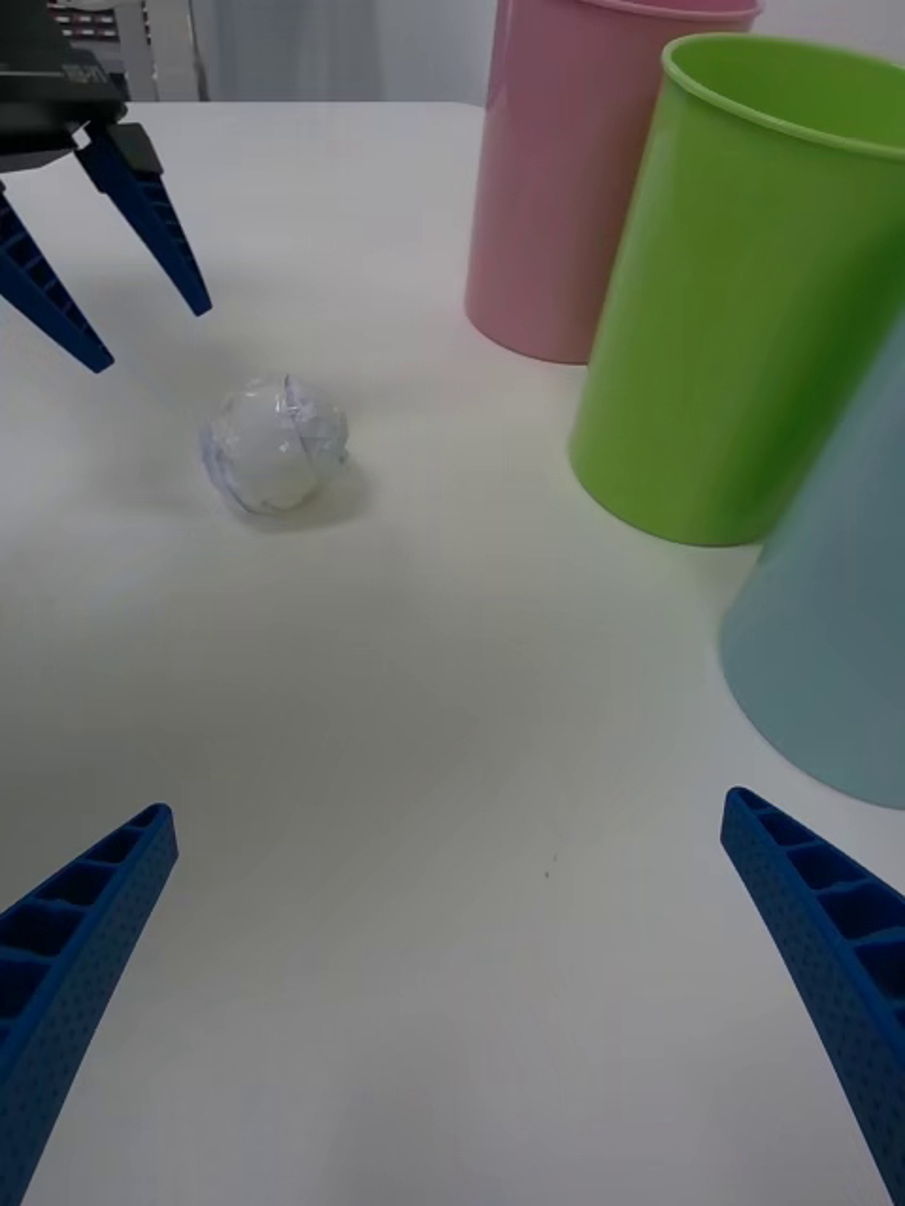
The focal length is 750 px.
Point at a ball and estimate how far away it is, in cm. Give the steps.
Pixel: (278, 447)
Edge pixels: (227, 495), (325, 397)
Size in the image = sqrt((325 - 227)^2 + (495 - 397)^2) = 139 px
Actual size ≈ 7.3 cm
Distance from the camera = focal length * actual size / size in the image = 750 * 7.3 / 139 = 39.4 cm
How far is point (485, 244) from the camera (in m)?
0.536
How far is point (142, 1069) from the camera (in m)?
0.245
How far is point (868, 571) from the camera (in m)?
0.290
